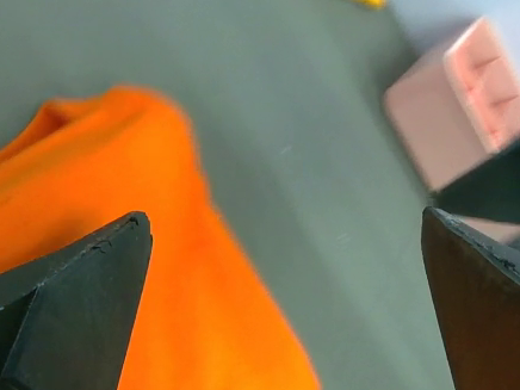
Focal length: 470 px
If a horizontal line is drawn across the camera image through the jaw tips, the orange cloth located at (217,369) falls below it.
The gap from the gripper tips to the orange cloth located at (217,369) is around 99 mm.
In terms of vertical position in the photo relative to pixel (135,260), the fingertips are further up.
